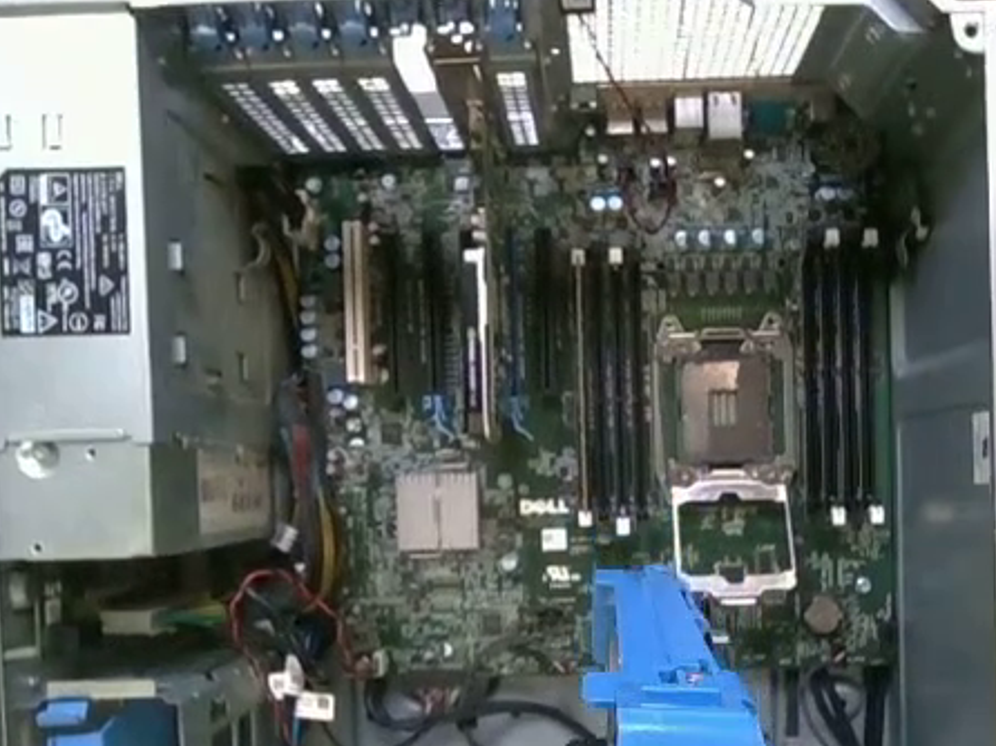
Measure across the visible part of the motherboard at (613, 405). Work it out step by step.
Real span ≈ 31.4 cm
Opposite edges: (326, 414), (887, 398)
Span in the image = √((887 - 326)² + (414 - 398)²) = 561 px
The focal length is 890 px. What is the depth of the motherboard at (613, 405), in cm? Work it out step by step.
Depth = focal length × real span / span in the image = 890 × 31.4 / 561 = 49.8 cm
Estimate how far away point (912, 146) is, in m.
0.448
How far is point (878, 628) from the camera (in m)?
0.508
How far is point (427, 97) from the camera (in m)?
0.422
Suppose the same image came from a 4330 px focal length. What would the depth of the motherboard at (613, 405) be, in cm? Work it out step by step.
Depth = focal length × real span / span in the image = 4330 × 31.4 / 561 = 242.4 cm
